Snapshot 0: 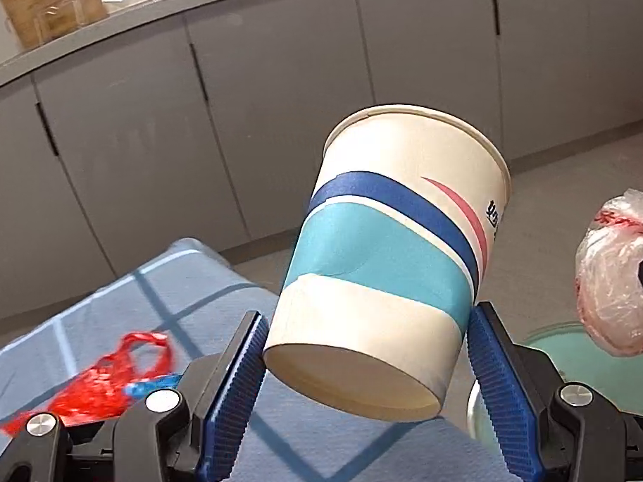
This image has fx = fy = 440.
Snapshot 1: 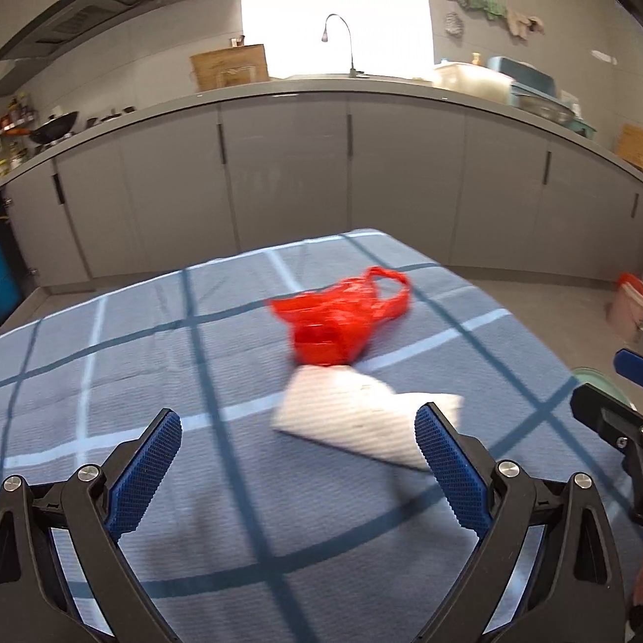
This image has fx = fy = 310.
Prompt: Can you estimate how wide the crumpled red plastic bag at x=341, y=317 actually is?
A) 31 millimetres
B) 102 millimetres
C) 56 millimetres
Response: C

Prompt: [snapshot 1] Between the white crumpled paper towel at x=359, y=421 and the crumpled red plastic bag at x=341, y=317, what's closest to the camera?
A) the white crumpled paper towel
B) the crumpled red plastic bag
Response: A

